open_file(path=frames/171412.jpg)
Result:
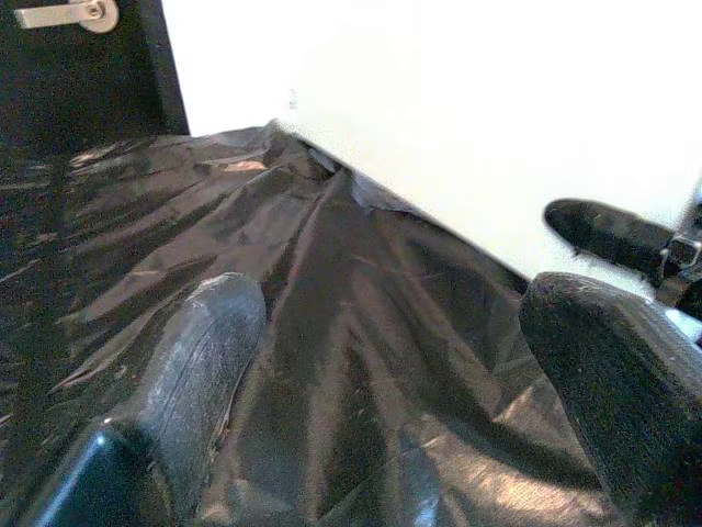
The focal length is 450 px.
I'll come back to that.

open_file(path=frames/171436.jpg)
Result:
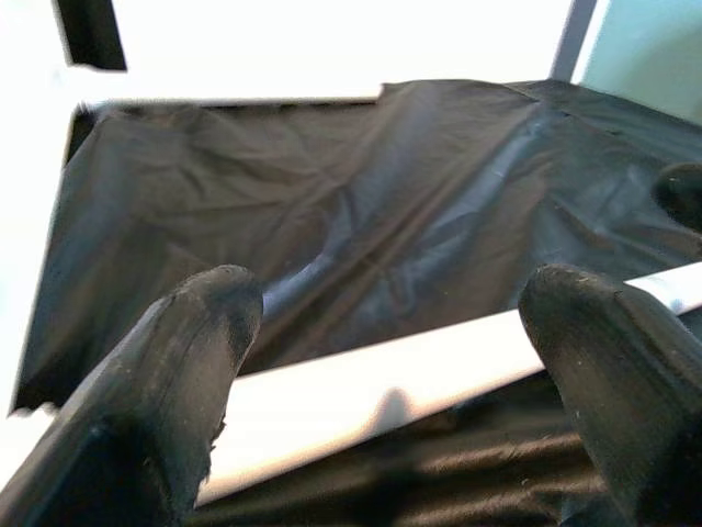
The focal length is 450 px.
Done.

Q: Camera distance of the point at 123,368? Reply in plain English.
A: The point at 123,368 sits about 6.1 centimeters away.
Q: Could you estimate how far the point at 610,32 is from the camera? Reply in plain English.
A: It's roughly 81.2 centimeters from the lens.
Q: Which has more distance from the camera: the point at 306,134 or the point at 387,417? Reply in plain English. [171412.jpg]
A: The point at 306,134 is the more distant one.
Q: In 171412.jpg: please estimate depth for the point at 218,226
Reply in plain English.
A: Its depth is about 39.2 centimeters.
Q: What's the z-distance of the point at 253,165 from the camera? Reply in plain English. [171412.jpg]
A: The camera is 50.8 centimeters from the point at 253,165.
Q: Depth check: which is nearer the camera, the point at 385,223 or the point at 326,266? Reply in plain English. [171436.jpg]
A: The point at 326,266 is the nearer one.
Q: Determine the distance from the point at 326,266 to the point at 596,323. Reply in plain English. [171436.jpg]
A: Just about 22.1 centimeters.
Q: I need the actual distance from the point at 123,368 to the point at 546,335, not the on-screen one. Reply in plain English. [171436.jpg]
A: Straight line: 7.9 centimeters.
